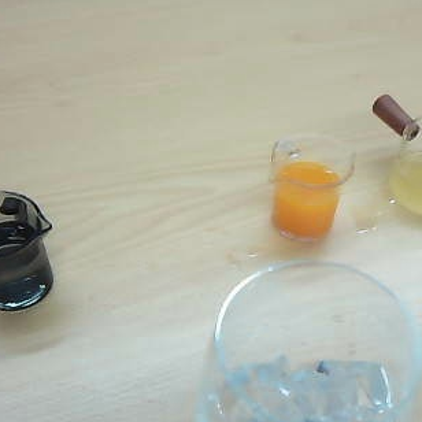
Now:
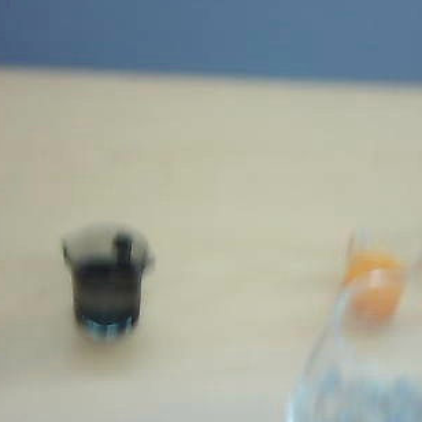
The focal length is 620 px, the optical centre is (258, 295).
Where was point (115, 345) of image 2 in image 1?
[30, 315]
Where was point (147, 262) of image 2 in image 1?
[44, 226]
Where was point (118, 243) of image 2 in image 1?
[6, 211]
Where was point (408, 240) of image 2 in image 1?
[342, 132]
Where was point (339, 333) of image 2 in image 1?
[276, 258]
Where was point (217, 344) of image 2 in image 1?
[144, 296]
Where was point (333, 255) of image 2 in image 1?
[261, 166]
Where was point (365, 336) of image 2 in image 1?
[304, 255]
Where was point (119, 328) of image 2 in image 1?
[32, 299]
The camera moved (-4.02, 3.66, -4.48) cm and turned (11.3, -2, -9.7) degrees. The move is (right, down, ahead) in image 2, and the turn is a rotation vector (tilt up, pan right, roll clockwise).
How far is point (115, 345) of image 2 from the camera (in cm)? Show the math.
Same point in image 1: (30, 315)
Lens distortion: small
With the camera's turn undone = (30, 315) rotated by (-11.3, 2, 9.7) degrees = (39, 400)
Parallax in x = 39 − 115 = -76 px
Pixels from centre = 39 − 258 = -219 px
Depth = (focal length × move right − pixels from centre × move ahead) ÷ parallax = (620 × (-4.02) − (-219) × (-4.48)) ÷ (-76) = (-2492.4 − 981.12) ÷ (-76) = -3473.52 ÷ (-76) = 45.7 cm
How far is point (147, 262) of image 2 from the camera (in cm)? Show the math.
Same point in image 1: (44, 226)
Lens distortion: small
With the camera's turn undone = (44, 226) rotated by (-11.3, 2, 9.7) degrees = (74, 316)
Parallax in x = 74 − 147 = -73 px
Pixels from centre = 74 − 258 = -184 px
Depth = (focal length × move right − pixels from centre × move ahead) ÷ parallax = (620 × (-4.02) − (-184) × (-4.48)) ÷ (-73) = (-2492.4 − 824.32) ÷ (-73) = -3316.72 ÷ (-73) = 45.4 cm
